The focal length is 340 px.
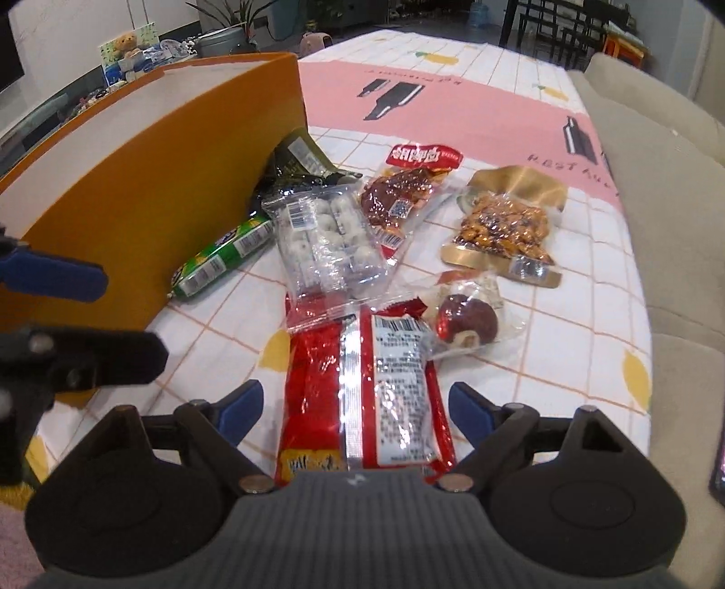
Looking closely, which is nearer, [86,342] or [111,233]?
[86,342]

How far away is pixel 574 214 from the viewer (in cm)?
25.0

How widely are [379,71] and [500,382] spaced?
0.542 meters

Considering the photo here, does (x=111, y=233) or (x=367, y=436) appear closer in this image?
(x=367, y=436)

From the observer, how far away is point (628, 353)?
173 millimetres

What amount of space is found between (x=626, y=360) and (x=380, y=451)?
0.177 metres

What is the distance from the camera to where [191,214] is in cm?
20.2

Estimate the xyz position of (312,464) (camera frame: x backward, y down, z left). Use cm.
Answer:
(-11.4, 5.7, 1.6)

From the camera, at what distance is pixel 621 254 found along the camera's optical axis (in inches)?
8.72

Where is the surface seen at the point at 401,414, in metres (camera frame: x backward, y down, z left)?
(-0.124, 0.041, -0.016)

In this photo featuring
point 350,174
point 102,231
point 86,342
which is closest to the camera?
point 86,342

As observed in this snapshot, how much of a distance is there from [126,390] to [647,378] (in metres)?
0.342

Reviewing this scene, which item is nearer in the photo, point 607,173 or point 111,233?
point 111,233

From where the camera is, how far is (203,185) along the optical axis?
0.654 ft

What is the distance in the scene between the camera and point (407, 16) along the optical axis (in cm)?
326.2

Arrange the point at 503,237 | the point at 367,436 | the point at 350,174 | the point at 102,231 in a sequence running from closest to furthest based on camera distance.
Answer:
the point at 367,436, the point at 102,231, the point at 503,237, the point at 350,174

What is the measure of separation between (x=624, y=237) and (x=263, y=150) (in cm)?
31.9

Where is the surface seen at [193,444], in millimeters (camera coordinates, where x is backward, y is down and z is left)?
(-68, 32, 38)

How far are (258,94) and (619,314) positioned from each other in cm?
30.0

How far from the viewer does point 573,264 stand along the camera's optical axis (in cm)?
21.7

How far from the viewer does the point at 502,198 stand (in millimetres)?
234

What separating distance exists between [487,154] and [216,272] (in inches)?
10.92

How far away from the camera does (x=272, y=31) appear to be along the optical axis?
1996 mm
